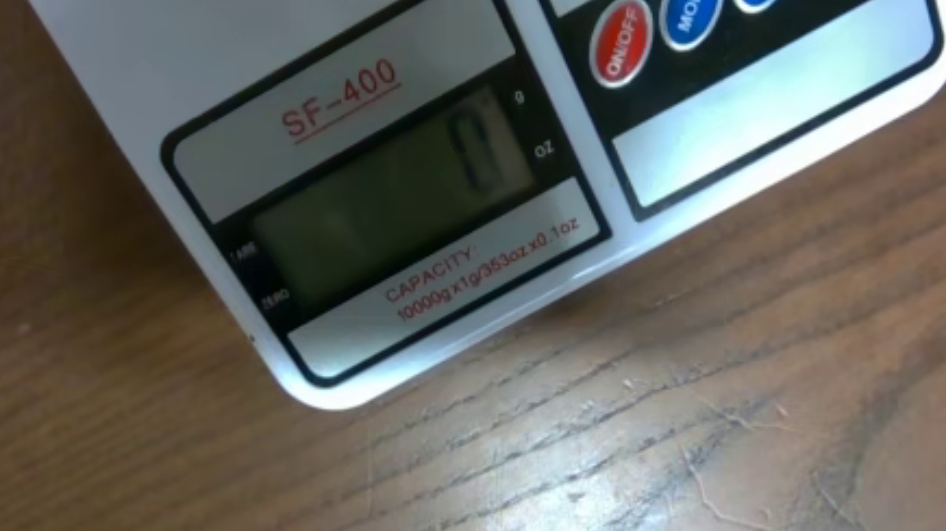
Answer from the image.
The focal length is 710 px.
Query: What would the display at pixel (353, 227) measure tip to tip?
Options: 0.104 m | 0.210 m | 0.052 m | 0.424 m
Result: 0.052 m
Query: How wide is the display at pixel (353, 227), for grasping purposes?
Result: 0.021 m
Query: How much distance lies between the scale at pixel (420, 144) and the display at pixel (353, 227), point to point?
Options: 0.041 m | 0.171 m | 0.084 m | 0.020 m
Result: 0.020 m
